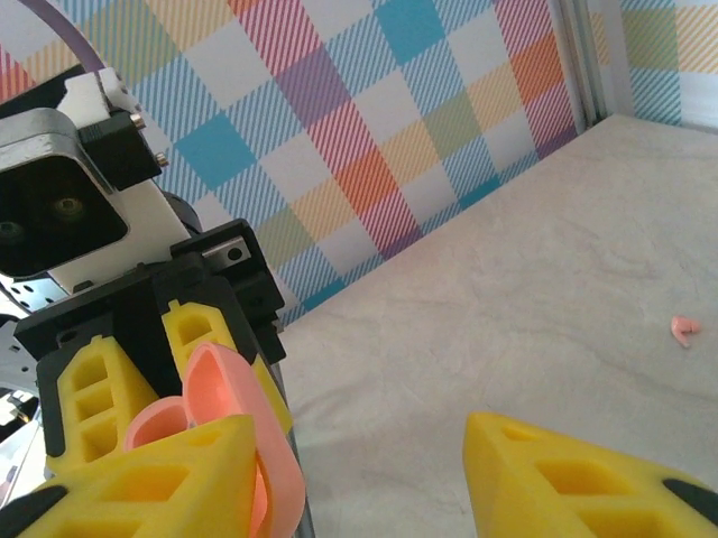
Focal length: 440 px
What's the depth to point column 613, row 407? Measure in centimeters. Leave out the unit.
40.9
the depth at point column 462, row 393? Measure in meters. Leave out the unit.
0.499
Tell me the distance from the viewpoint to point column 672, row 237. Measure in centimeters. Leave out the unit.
51.3
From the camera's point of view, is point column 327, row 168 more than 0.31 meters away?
Yes
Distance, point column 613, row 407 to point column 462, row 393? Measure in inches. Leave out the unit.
5.9
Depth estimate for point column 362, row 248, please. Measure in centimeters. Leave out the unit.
80.4
